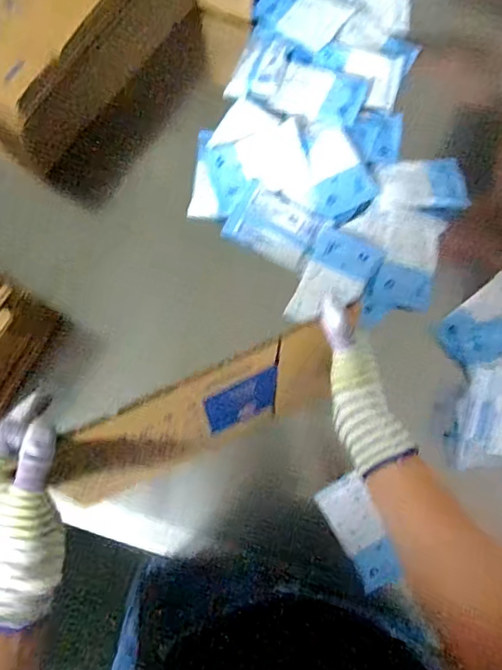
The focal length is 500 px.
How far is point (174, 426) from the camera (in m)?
0.504
